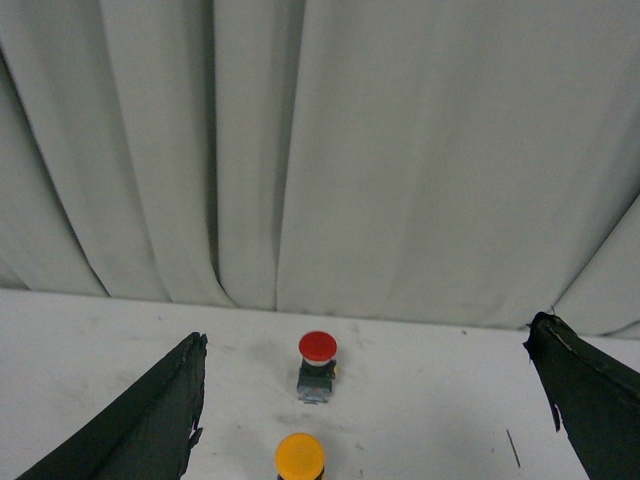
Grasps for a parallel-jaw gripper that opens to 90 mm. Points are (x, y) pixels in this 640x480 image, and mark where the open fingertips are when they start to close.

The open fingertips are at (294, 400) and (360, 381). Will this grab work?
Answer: No

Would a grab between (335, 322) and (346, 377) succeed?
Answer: No

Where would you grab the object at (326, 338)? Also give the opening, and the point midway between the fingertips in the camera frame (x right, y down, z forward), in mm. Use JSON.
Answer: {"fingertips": [[289, 362], [344, 365]], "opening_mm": 57, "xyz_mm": [-4, 123, 411]}

